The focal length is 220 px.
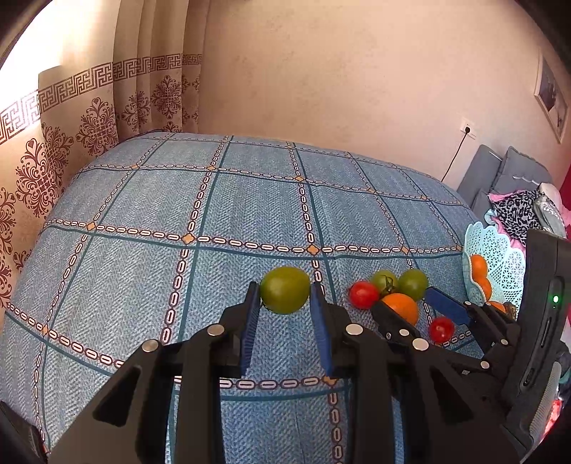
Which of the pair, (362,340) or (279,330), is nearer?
(362,340)

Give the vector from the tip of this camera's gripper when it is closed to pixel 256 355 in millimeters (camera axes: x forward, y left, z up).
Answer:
(13, 19, -55)

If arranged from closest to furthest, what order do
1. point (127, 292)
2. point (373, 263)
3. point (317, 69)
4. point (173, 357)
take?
point (173, 357), point (127, 292), point (373, 263), point (317, 69)

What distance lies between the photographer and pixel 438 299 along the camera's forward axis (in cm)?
16.3

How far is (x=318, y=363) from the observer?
14.8cm

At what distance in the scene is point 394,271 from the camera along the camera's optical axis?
8.84 inches

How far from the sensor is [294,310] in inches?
4.80

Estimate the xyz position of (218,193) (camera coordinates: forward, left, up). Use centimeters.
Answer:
(25.3, 7.8, 4.9)

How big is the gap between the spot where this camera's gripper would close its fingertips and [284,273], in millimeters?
16

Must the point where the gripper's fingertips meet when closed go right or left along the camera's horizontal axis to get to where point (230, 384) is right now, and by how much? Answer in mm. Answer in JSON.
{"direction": "left", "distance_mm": 36}

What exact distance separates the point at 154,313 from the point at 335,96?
107.5 cm

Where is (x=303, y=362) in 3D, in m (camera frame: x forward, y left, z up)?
(0.145, -0.015, -0.097)

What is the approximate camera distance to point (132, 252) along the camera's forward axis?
17.5 cm

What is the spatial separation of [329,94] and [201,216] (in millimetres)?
951

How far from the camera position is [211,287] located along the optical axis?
17.3 centimetres

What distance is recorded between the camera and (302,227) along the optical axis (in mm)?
247

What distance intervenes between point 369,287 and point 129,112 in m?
0.588

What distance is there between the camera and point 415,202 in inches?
13.55

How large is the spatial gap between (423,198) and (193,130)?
0.976 meters

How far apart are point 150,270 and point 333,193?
25.0 cm

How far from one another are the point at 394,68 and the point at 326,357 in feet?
3.933

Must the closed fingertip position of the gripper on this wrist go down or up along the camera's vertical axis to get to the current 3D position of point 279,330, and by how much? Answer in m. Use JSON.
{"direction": "down", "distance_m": 0.041}

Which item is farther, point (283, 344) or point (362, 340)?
point (283, 344)

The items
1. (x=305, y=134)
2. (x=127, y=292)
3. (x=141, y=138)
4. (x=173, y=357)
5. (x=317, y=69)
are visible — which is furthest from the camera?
(x=305, y=134)

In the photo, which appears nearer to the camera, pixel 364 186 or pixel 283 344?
pixel 283 344

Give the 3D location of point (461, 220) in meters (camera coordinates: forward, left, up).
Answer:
(0.328, -0.353, 0.027)

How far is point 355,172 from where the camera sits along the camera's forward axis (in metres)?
0.380
